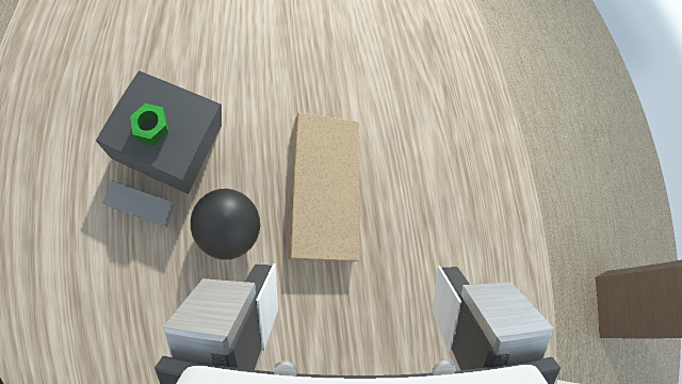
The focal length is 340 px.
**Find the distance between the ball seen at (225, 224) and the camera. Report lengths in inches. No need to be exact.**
About 11 in.

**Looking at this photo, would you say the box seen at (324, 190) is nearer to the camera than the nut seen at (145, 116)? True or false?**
false

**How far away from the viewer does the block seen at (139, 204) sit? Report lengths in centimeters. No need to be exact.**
Approximately 30 cm.

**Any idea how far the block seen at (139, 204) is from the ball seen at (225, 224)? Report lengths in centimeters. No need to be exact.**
They're about 11 cm apart.

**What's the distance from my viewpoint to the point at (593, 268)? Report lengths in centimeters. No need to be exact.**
Its depth is about 179 cm.

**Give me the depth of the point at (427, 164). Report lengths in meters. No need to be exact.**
0.43 m.

